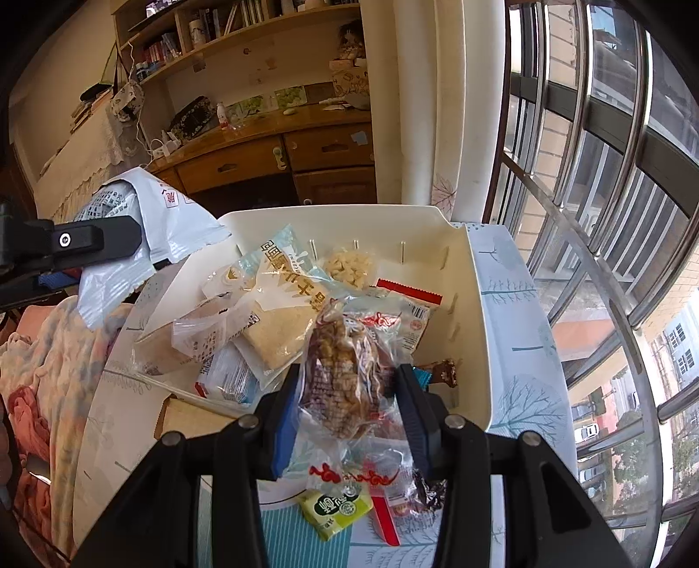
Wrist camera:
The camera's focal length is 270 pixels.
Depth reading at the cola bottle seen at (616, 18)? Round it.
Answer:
Not in this picture
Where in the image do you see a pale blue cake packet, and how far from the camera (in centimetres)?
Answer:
(284, 302), 25 centimeters
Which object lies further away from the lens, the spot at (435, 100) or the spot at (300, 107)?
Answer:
The spot at (300, 107)
